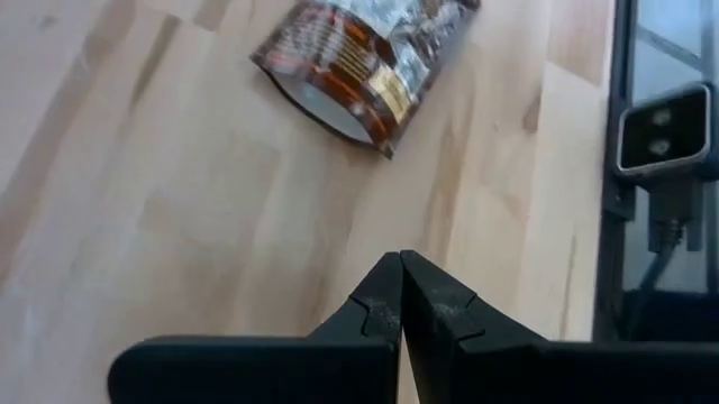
distance camera the spot at (70, 308)
In cm, please.
=> Approximately 12.7cm.
Distance, the spot at (78, 329) to the spot at (635, 56), in cm?
=> Approximately 35.3cm.
How far is the spot at (182, 117) to the spot at (70, 308), in cm?
=> Approximately 8.2cm.
Tell me the depth offset from the spot at (80, 329) to the spot at (635, 56). In cm, please.
=> Approximately 12.8cm.
How far off is the spot at (211, 210) from whoever took this picture, in cm?
=> Approximately 14.8cm.
